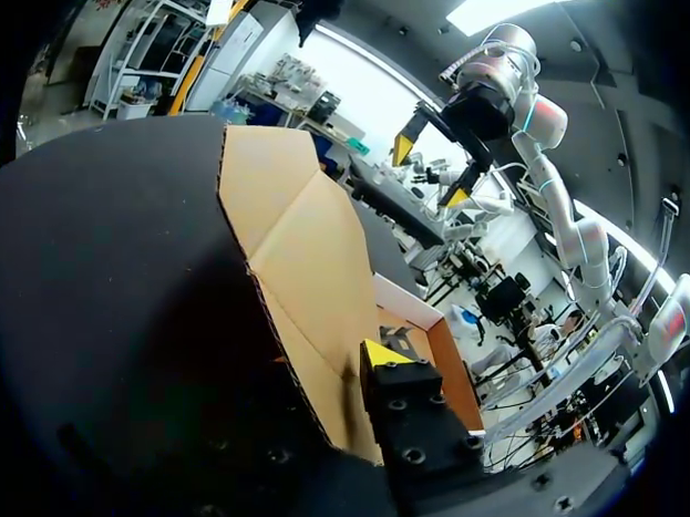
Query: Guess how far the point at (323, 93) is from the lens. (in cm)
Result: The point at (323, 93) sits 351.0 cm from the camera.
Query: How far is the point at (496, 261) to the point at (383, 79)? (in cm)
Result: The point at (383, 79) lies at a distance from the point at (496, 261) of about 519.3 cm.
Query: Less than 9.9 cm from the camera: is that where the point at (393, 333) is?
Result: no
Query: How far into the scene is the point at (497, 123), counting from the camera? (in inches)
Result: The range from the camera to the point at (497, 123) is 7.8 in.
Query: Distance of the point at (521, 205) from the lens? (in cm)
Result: The range from the camera to the point at (521, 205) is 460.6 cm.
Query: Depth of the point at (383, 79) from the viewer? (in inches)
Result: The depth of the point at (383, 79) is 139.7 in.
